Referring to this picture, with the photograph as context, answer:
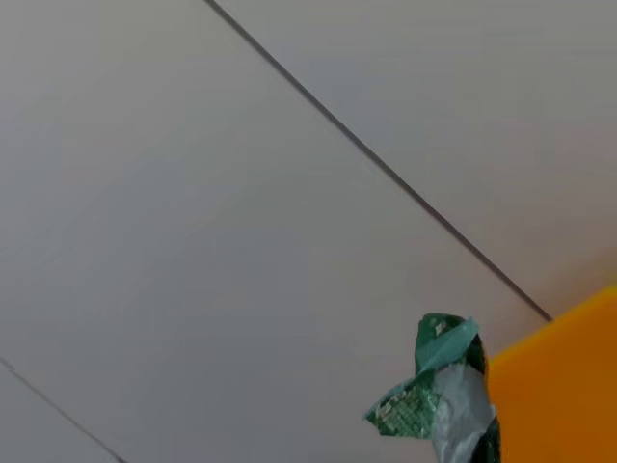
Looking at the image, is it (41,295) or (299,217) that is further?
(41,295)

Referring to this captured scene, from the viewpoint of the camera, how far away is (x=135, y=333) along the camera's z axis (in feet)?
1.581

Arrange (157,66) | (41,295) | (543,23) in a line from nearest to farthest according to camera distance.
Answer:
(543,23) → (157,66) → (41,295)

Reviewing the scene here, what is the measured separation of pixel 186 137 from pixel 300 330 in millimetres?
167

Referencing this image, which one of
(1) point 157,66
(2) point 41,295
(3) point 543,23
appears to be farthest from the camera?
(2) point 41,295

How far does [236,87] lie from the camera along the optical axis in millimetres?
402

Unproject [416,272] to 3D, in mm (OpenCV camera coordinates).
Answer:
(74, 29, 421)

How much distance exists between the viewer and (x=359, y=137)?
402mm

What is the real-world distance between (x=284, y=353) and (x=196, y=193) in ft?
0.463

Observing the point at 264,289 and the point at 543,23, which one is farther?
the point at 264,289

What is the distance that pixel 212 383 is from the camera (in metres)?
0.482

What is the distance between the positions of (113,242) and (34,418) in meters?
0.248

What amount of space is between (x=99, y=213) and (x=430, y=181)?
0.247 meters

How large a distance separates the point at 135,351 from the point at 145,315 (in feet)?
0.138

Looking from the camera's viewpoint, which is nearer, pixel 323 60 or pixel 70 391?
pixel 323 60

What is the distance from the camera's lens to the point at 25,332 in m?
0.523

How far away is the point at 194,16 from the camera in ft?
1.289

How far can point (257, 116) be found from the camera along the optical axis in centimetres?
40.5

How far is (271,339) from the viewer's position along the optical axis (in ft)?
1.485

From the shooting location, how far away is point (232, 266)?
43.9 centimetres

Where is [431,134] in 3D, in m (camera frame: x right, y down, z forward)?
(0.078, -0.066, 0.392)

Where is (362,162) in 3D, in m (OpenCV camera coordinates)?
(0.033, -0.049, 0.403)

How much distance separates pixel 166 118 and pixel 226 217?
0.270 ft
